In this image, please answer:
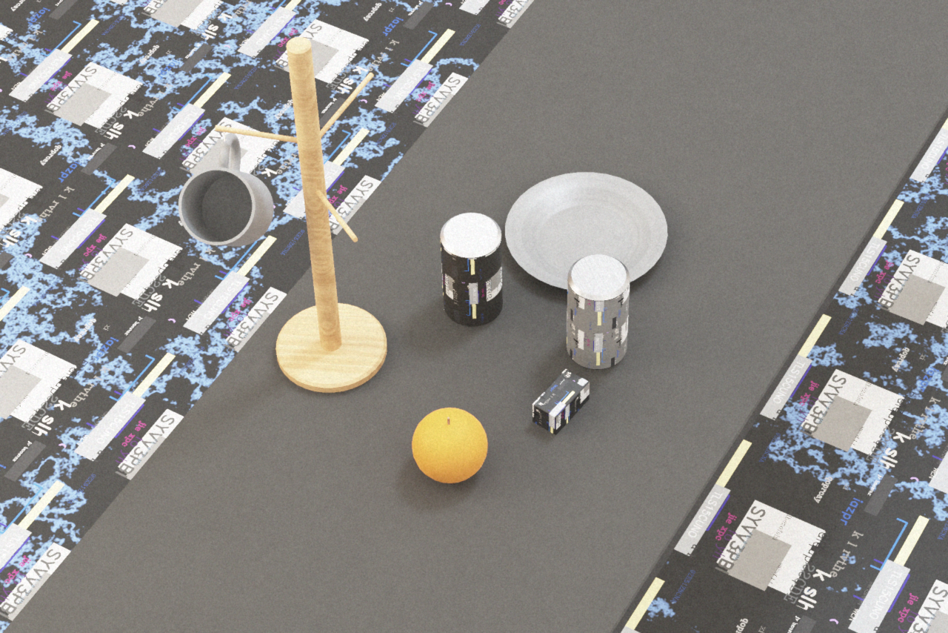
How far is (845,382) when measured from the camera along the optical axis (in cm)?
330.9

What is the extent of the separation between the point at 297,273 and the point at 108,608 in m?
1.246

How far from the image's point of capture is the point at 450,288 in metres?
2.478

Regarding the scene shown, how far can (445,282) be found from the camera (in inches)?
97.70

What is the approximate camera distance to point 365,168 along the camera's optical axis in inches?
142.42

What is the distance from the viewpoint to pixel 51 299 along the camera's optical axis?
3.450 m

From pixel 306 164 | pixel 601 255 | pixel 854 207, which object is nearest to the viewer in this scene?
pixel 306 164

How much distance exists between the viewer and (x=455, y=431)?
2332 millimetres

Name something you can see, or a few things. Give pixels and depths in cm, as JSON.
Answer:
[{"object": "plate", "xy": [584, 225], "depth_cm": 260.9}, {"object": "mug", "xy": [226, 201], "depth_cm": 234.1}]

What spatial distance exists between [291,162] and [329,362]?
1.204 m

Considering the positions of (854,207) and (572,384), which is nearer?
(572,384)

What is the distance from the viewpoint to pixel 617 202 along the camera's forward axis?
2624mm

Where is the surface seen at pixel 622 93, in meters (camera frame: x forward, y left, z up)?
(2.757, -0.181, 0.271)

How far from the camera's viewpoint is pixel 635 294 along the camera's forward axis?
254.3 cm

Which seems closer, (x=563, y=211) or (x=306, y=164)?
(x=306, y=164)

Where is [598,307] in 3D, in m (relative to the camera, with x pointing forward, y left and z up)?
(2.391, -0.131, 0.009)

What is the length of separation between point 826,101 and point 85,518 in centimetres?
119.6

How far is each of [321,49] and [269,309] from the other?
1.900 feet
